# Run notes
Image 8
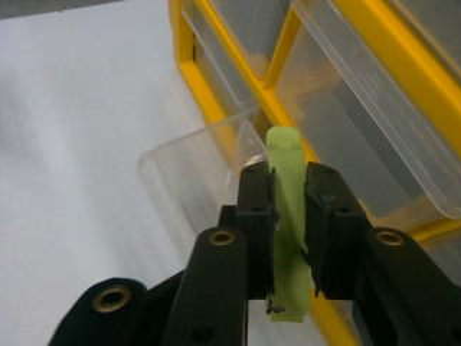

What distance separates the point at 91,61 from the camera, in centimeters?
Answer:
About 34.4 cm.
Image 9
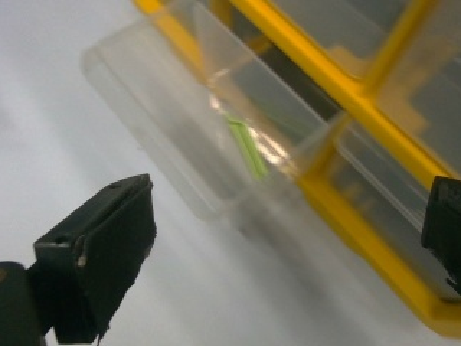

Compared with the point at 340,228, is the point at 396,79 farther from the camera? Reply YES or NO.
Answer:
NO.
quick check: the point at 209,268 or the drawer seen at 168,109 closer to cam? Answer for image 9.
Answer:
The point at 209,268.
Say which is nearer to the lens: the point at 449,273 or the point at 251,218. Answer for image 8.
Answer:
The point at 251,218.
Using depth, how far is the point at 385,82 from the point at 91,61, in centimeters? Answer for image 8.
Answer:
About 31.8 cm.
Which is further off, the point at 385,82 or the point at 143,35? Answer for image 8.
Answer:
The point at 143,35.
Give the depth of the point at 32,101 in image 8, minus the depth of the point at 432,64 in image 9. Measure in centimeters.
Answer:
20.7 cm.
